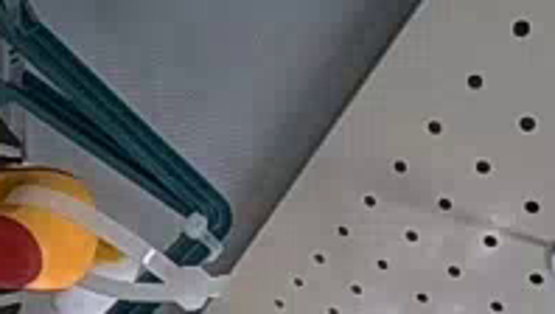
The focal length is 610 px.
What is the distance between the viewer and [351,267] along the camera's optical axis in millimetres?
354

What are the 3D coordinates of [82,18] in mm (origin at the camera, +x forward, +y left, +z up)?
(417, 130, 92)

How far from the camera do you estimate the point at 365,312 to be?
0.365m

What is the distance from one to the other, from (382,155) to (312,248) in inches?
3.25

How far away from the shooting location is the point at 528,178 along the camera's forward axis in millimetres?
276

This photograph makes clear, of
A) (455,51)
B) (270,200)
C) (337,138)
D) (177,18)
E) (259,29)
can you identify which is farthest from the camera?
(270,200)

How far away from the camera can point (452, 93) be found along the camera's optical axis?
279mm

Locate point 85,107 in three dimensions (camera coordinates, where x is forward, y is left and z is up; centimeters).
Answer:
(22.7, 7.1, 1.8)

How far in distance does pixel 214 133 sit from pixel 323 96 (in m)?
0.089

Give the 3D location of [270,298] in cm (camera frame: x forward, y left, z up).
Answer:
(40.5, 0.5, -9.6)

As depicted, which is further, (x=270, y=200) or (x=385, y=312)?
(x=270, y=200)

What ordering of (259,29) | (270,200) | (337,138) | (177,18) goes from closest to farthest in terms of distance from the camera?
(337,138) → (259,29) → (177,18) → (270,200)

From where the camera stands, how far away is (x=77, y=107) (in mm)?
243

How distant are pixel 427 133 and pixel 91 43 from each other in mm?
247

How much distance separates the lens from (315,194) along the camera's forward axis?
0.344 metres

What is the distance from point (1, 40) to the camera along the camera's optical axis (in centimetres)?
23.5

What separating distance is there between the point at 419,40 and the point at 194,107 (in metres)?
0.172

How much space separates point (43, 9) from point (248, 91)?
0.551ft

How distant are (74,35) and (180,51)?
93 mm

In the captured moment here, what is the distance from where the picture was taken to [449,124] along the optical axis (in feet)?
0.936

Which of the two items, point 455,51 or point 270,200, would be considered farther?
point 270,200

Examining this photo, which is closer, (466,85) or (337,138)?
(466,85)

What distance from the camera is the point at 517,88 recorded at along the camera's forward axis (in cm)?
26.3
